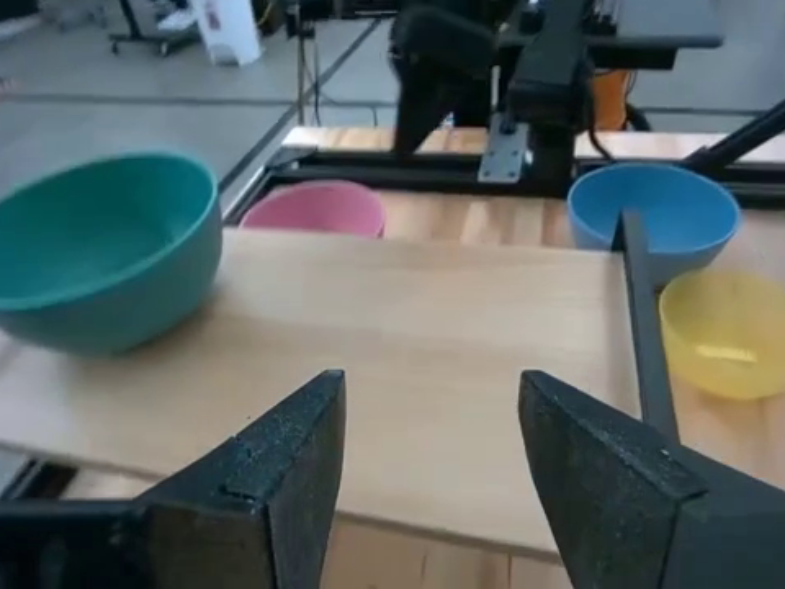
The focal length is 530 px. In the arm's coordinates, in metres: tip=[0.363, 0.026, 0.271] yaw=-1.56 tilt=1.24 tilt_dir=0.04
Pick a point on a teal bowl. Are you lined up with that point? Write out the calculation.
Teal bowl: pixel (80, 262)
Where the gripper would land if lowered straight down: below the image
Offset right in the image ≈ -0.222 m
Offset up in the image ≈ 0.212 m
Image right, in the arm's axes = (cos(yaw), sin(yaw)) = (cos(-1.56), sin(-1.56)) = (0.011, -1.000)
Image up, in the arm's axes = (-sin(yaw), cos(yaw)) = (1.000, 0.011)
Move = offset right × image right + offset up × image up = -0.222 × (0.011, -1.000) + 0.212 × (1.000, 0.011) = (0.210, 0.224) m
Target = tip + move = (0.363, 0.026) + (0.210, 0.224) = (0.573, 0.250) m
Distance to move = √(0.210² + 0.224²) = 0.307 m
Lined up (within 0.02 m)? 0.307 ≥ 0.02, so no
